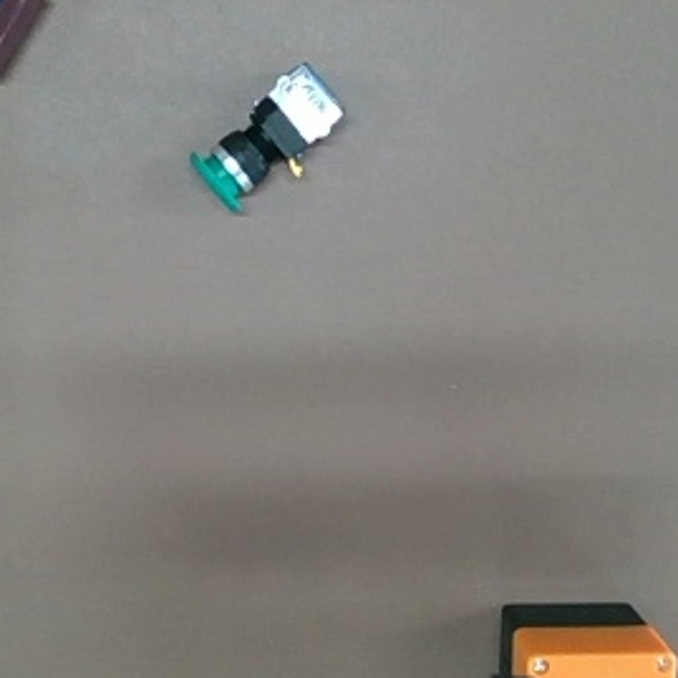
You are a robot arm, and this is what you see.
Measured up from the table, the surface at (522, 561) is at 0.0 cm.
